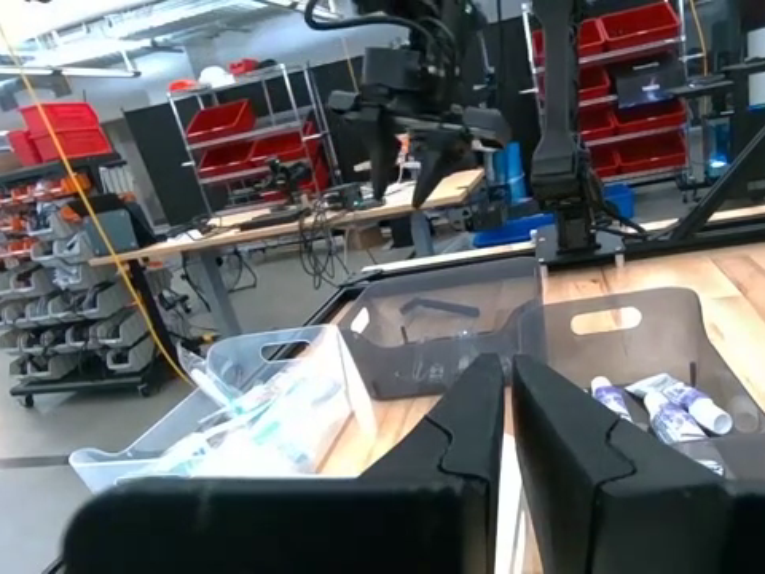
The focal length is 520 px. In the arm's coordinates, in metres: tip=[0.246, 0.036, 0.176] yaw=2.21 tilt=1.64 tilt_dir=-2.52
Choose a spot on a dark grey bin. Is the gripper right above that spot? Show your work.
Dark grey bin: pixel (649, 349)
Going straight down, the gripper lands: below the picture
Gap right in the picture: about 0.124 m
Gap up in the picture: about 0.301 m
Picture right, in the arm's axes = (cos(yaw), sin(yaw)) = (cos(2.21), sin(2.21)) = (-0.597, 0.803)
Picture up, in the arm's axes = (-sin(yaw), cos(yaw)) = (-0.803, -0.597)
Move = gap right * picture right + gap up * picture up = 0.124 * (-0.597, 0.803) + 0.301 * (-0.803, -0.597) = (-0.316, -0.080) m
Goal = tip + move = (0.246, 0.036) + (-0.316, -0.080) = (-0.070, -0.044) m
Distance to move = sqrt((-0.316)^2 + (-0.080)^2) = 0.326 m
Lined up (within 0.02 m)? 0.326 >= 0.02, so no
